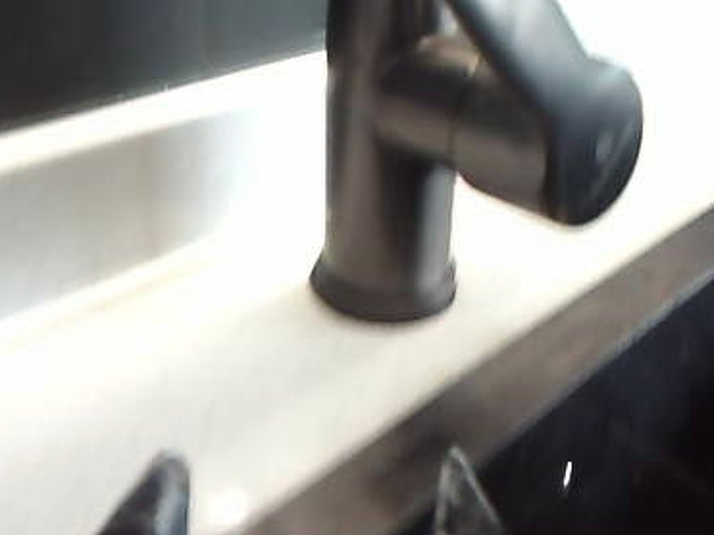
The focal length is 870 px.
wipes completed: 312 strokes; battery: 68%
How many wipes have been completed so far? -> 312 strokes have been completed.
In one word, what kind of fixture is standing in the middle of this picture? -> Faucet
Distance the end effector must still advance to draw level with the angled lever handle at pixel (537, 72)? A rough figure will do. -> Around 10 cm to go.
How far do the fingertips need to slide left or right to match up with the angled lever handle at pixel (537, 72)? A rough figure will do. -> That's 4 cm to the right.
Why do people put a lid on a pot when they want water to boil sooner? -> The lid traps heat and steam, so the water warms up faster.
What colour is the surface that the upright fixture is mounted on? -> It is white or a pale cream colour.
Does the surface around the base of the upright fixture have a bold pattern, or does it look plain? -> It looks plain, with no bold pattern on it.
